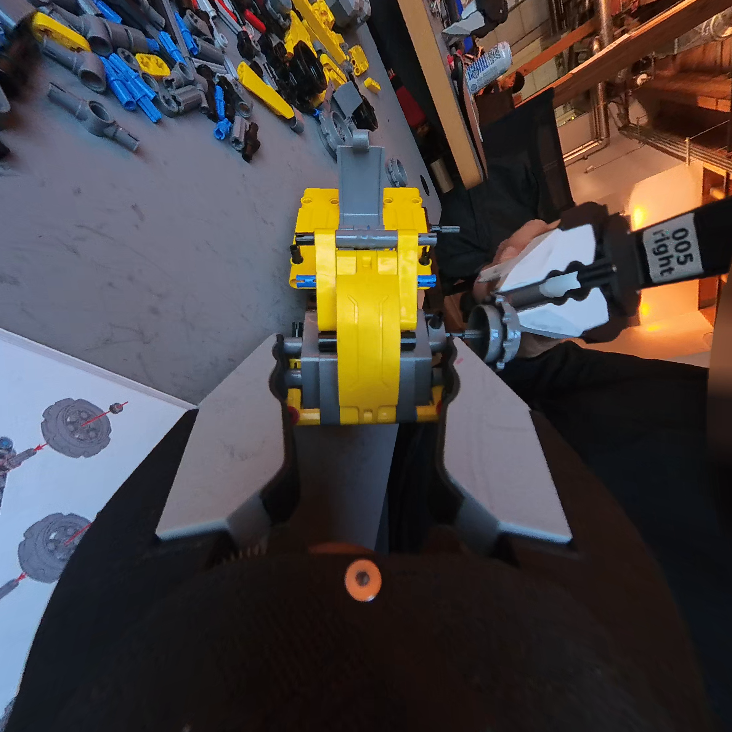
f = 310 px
From the viewpoint of this photo, pixel (x=180, y=306) is 11.8 centimetres away.
Measured point to point, pixel (x=700, y=68) and the open instruction booklet at pixel (x=59, y=455) are 680.2 centimetres apart.
Between pixel (x=285, y=372) and the open instruction booklet at pixel (x=59, y=455), the lens is nearest to the open instruction booklet at pixel (x=59, y=455).
